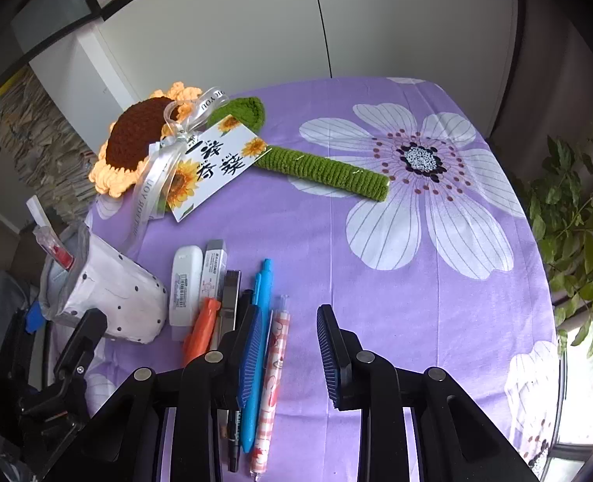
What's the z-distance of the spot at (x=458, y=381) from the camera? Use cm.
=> ~11.3 cm
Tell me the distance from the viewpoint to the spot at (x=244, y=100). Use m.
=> ~0.271 m
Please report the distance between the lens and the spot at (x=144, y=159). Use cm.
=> ~24.5 cm
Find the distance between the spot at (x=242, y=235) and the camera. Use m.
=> ~0.201 m
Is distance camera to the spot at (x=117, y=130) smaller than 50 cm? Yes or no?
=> yes
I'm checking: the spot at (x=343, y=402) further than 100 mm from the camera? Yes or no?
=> no
